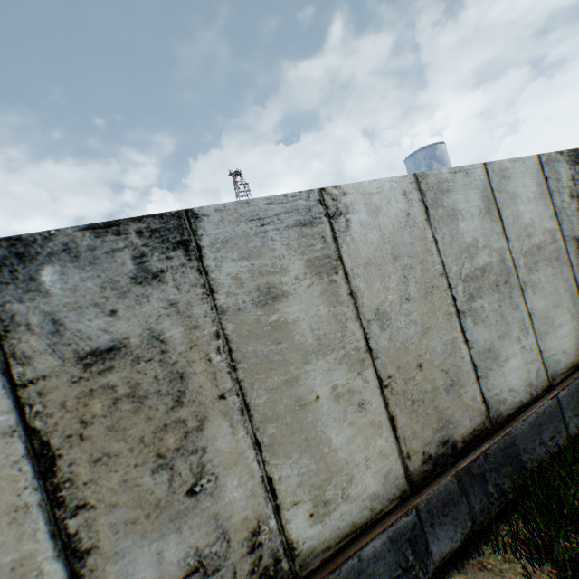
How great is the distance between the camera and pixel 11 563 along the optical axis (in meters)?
1.62

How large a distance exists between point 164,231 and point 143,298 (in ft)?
1.67

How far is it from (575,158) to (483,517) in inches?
205

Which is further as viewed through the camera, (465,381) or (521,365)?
(521,365)

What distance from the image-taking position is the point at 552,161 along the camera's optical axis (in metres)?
4.21

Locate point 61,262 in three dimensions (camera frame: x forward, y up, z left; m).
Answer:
(1.85, 0.17, 1.46)

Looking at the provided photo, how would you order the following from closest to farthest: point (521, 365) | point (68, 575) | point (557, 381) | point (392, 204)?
point (68, 575) < point (392, 204) < point (521, 365) < point (557, 381)

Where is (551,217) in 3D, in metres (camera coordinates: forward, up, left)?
(4.04, 1.00, -3.65)

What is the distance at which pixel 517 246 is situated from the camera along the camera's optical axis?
145 inches

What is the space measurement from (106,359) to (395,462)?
2.55 metres

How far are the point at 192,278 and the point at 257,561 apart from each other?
2.11m

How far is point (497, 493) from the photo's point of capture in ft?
9.93

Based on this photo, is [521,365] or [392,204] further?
[521,365]

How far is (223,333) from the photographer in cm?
218

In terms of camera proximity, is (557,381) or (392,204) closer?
(392,204)

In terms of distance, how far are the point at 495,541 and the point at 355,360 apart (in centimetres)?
219

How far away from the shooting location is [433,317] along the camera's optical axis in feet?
9.87

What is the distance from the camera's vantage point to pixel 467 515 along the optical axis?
9.32 feet

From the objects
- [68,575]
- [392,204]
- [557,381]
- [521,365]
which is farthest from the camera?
[557,381]

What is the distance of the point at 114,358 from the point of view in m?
1.90

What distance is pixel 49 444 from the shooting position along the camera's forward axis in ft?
5.68

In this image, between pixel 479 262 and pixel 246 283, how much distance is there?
9.15ft

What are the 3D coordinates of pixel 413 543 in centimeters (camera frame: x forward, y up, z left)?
(258, -226, -111)
